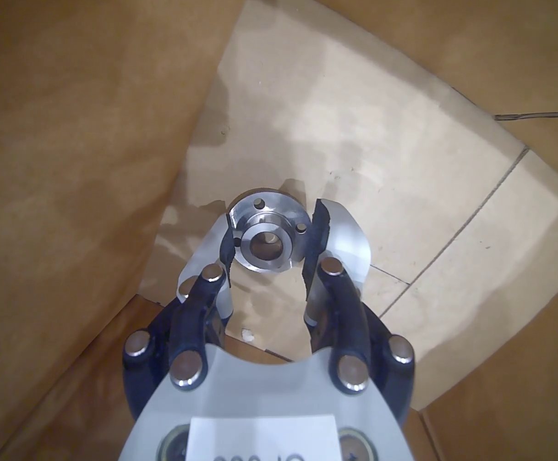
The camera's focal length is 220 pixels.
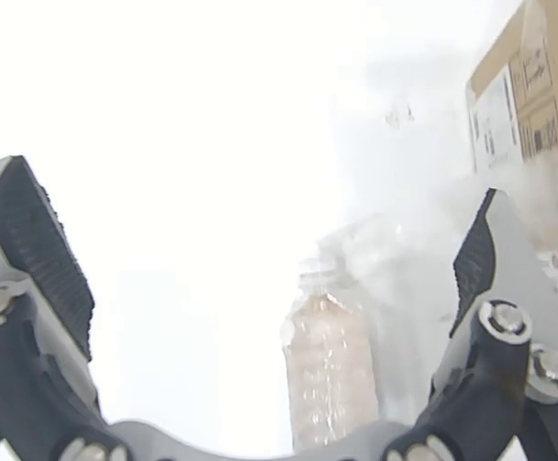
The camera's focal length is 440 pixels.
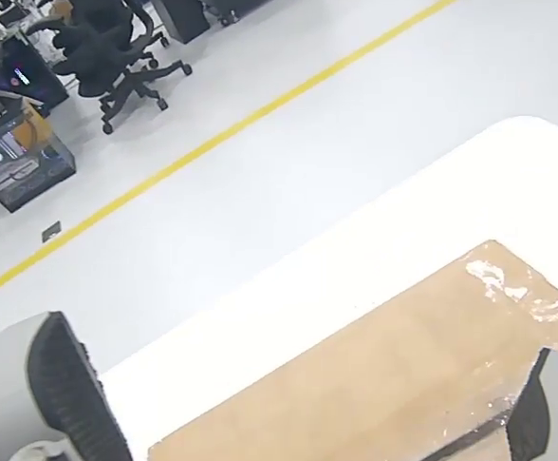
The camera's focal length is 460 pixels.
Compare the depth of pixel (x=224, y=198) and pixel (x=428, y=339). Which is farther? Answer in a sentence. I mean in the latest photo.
Of pixel (x=224, y=198) and pixel (x=428, y=339), the one with the larger depth is pixel (x=224, y=198).
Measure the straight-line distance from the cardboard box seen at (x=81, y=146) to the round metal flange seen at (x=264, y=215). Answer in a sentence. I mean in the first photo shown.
The direct distance between the cardboard box seen at (x=81, y=146) and the round metal flange seen at (x=264, y=215) works out to 75 millimeters.
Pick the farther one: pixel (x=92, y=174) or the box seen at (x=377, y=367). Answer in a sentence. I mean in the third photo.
Out of pixel (x=92, y=174) and the box seen at (x=377, y=367), the one further from the camera is pixel (x=92, y=174).
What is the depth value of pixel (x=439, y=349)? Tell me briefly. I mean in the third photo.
The depth of pixel (x=439, y=349) is 298 millimeters.
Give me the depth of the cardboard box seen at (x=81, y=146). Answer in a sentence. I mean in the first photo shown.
The estimated depth of the cardboard box seen at (x=81, y=146) from the camera is 58 millimeters.
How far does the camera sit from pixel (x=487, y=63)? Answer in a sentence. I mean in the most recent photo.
Relative to the camera, pixel (x=487, y=63) sits at a depth of 2036 millimeters.
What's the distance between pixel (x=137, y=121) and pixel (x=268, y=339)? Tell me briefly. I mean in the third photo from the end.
Between pixel (x=137, y=121) and pixel (x=268, y=339), the distance is 171 millimeters.
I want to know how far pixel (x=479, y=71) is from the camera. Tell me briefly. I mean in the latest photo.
Looking through the camera, pixel (x=479, y=71) is about 2018 millimeters away.
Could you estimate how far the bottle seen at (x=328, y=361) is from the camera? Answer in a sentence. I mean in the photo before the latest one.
The bottle seen at (x=328, y=361) lies at roughly 337 millimeters from the camera.
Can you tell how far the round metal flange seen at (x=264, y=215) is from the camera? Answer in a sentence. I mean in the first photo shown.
Looking through the camera, the round metal flange seen at (x=264, y=215) is about 113 millimeters away.
